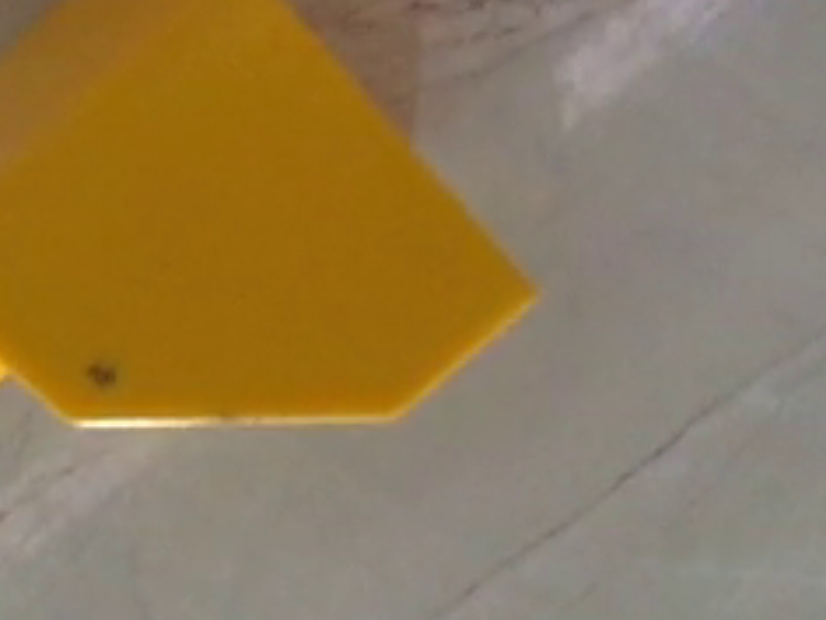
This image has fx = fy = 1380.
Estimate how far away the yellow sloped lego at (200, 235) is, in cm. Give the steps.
Actual size ≈ 2.8 cm
Opposite edges: (28, 388), (363, 91)
Size in the image = sqrt((363 - 28)^2 + (388 - 91)^2) = 448 px
Depth = focal length * actual size / size in the image = 1380 * 2.8 / 448 = 8.6 cm
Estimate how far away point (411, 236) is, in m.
0.089
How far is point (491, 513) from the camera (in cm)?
13.5
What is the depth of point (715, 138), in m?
0.126
